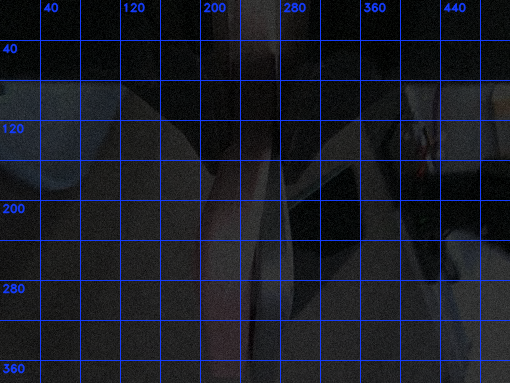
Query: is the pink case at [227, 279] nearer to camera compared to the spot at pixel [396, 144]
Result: yes
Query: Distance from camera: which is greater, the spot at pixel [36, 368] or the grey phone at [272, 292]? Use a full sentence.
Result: Seen from the camera, of the spot at pixel [36, 368] and the grey phone at [272, 292] the further one is the spot at pixel [36, 368].
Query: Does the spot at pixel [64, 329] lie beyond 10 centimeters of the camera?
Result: yes
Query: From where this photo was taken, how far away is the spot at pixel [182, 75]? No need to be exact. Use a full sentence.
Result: Along the camera's viewing axis, the spot at pixel [182, 75] is 8 centimeters out.
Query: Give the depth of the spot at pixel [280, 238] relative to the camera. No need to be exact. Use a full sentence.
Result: The camera sees the spot at pixel [280, 238] at a depth of 11 centimeters.
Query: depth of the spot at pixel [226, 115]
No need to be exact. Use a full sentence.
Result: The camera's distance to the spot at pixel [226, 115] comes out to 10 centimeters.
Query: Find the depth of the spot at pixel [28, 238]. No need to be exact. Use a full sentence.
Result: Looking through the camera, the spot at pixel [28, 238] is about 20 centimeters away.
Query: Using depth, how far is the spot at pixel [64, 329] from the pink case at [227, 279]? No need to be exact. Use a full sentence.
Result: The distance separating the spot at pixel [64, 329] and the pink case at [227, 279] is roughly 14 centimeters.
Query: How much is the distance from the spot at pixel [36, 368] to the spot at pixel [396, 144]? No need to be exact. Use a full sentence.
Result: The vector from the spot at pixel [36, 368] to the spot at pixel [396, 144] has a length of 39 centimeters.
